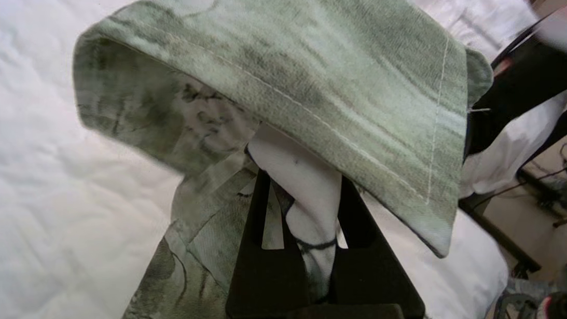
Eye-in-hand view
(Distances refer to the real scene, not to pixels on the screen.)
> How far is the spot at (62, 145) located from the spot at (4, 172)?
0.077m
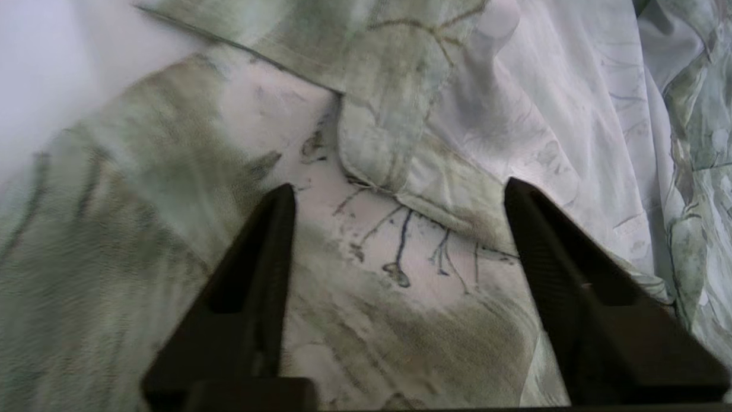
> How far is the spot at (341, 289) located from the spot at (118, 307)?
0.064m
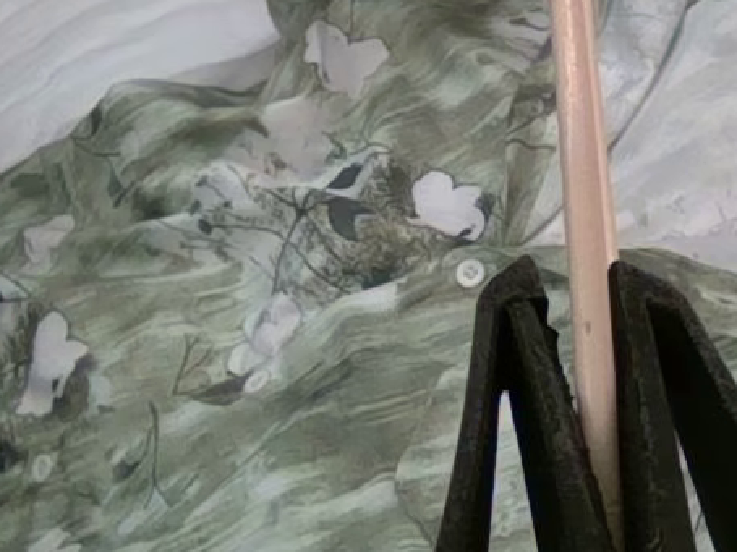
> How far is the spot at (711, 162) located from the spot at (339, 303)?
0.163m
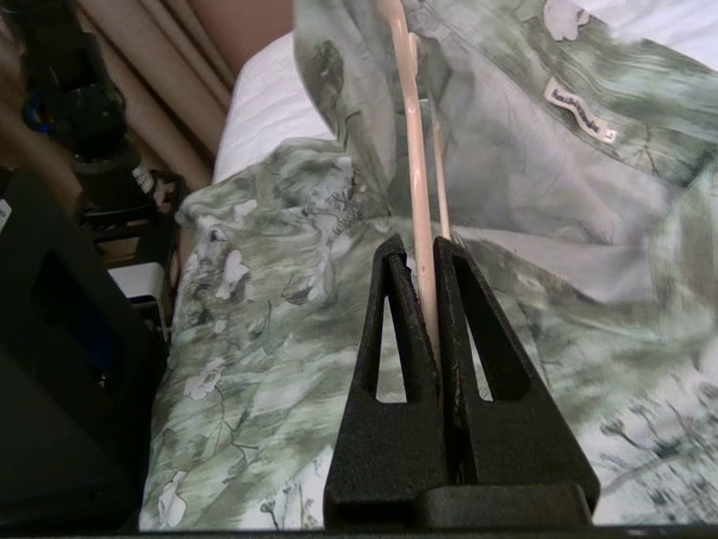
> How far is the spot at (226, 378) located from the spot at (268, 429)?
0.074m
